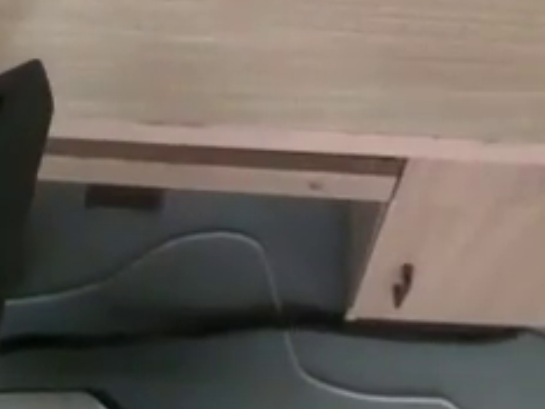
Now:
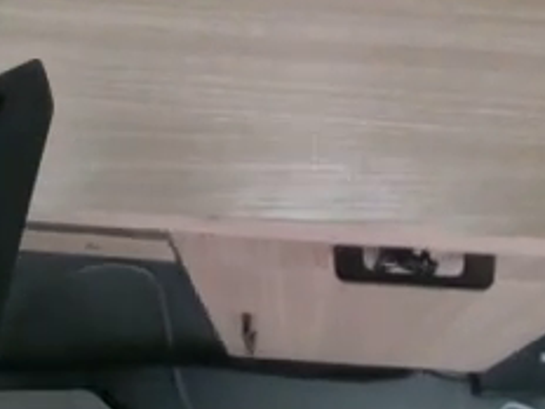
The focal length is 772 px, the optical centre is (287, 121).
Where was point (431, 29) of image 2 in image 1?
out of view
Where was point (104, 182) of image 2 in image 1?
[381, 110]
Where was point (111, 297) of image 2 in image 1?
[221, 264]
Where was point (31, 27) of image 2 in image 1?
out of view
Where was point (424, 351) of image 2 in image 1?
out of view
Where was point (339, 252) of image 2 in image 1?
out of view
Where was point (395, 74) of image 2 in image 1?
out of view
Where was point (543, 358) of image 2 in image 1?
out of view
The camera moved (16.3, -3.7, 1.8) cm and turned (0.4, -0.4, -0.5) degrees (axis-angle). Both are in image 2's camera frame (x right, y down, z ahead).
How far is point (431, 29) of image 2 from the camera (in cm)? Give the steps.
Match in image 1: out of view, so can't triangulate
Depth ≈ 48.8 cm
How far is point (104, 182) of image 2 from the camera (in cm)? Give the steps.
Match in image 1: (381, 110)
Lens distortion: small
With the camera's turn undone = (381, 110) rotated by (-0.4, 0.4, 0.5) degrees = (387, 116)
Disparity in x = 387 - 104 = 283 px
Pixels from centre = 387 - 287 = 100 px
Depth = (focal length × move right - pixels from centre × move ahead) / disparity = (772 × 16.3 - 100 × 1.8) / 283 = (12583.6 - 180) / 283 = 12403.6 / 283 = 43.8 cm
